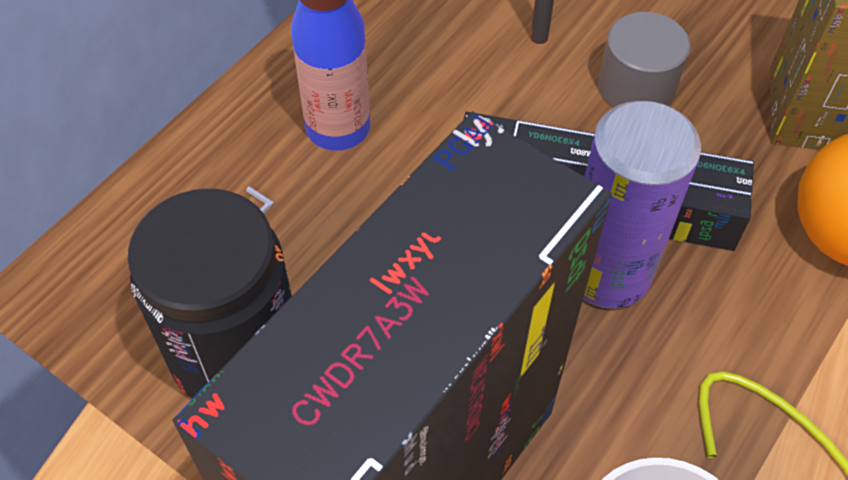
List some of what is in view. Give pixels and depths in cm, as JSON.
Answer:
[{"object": "can", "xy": [643, 198], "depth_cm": 50.7}, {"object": "cylinder", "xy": [643, 59], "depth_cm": 65.4}]

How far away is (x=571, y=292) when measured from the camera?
430mm

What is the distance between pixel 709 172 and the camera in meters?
0.61

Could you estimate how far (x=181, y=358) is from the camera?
51.9 cm

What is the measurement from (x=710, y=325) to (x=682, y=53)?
0.590ft

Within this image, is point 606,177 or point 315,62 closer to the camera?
point 606,177

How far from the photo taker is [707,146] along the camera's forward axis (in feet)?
2.21

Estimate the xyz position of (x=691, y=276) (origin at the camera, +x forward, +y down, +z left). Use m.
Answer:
(0.620, 0.022, -0.163)

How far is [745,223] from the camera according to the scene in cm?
60.3

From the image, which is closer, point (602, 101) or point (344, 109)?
point (344, 109)

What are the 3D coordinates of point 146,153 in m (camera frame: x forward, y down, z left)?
(0.669, -0.057, 0.183)

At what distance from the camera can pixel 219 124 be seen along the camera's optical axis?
68.2 centimetres

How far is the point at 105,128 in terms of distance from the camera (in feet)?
3.56

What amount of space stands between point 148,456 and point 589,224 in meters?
0.30

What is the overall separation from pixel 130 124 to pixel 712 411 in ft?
2.54

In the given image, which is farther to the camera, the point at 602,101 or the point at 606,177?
the point at 602,101

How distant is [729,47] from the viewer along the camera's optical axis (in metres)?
0.72

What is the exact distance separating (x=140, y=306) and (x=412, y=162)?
0.23m
